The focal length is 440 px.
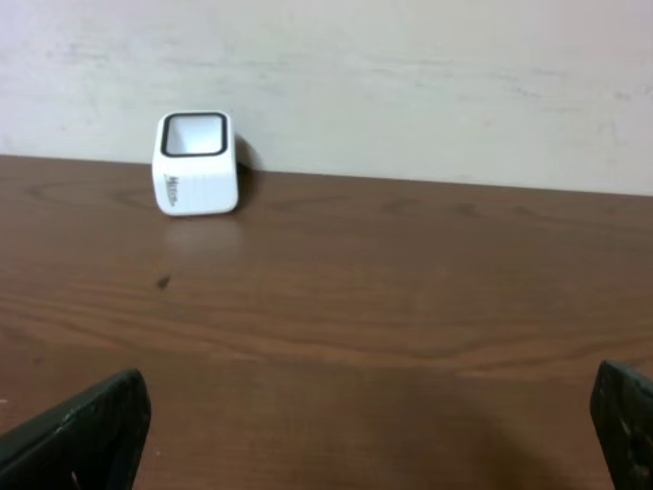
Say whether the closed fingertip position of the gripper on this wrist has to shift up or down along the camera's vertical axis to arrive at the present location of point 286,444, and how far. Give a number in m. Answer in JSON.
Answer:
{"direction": "down", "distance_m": 0.085}

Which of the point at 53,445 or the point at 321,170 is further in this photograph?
the point at 321,170

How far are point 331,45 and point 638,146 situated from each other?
419mm

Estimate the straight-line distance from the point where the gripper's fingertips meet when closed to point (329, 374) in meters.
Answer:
0.224

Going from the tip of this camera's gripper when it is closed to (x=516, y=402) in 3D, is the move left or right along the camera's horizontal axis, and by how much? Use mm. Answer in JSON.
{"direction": "right", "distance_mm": 120}

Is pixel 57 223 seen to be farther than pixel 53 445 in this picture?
Yes

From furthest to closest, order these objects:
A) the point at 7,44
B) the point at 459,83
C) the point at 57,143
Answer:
the point at 57,143, the point at 7,44, the point at 459,83

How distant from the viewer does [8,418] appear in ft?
0.939

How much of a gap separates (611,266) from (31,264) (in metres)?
0.564

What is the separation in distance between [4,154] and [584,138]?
809 millimetres

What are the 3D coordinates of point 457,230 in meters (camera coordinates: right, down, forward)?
(0.148, -0.016, 0.486)

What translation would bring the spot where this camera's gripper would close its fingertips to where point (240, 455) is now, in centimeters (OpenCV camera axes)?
(-5.7, 8.8, 16.6)

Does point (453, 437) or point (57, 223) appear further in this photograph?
point (57, 223)

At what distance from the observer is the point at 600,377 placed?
0.088 metres

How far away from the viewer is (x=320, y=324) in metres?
0.356

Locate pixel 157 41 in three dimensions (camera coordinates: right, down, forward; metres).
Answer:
(-0.207, -0.251, 0.558)

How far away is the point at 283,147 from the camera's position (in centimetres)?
60.8

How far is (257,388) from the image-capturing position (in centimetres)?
30.2

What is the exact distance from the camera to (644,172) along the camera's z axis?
56.0 centimetres

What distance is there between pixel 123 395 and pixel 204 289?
1.028 feet

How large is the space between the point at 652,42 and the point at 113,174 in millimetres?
693

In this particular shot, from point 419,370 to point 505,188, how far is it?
367 mm

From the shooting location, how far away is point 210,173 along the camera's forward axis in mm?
487

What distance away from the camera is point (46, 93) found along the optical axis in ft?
2.014

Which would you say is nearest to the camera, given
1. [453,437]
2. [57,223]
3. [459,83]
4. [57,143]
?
[453,437]

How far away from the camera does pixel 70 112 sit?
0.623 meters

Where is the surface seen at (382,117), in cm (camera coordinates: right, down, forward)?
(7.5, -16.5, 56.9)
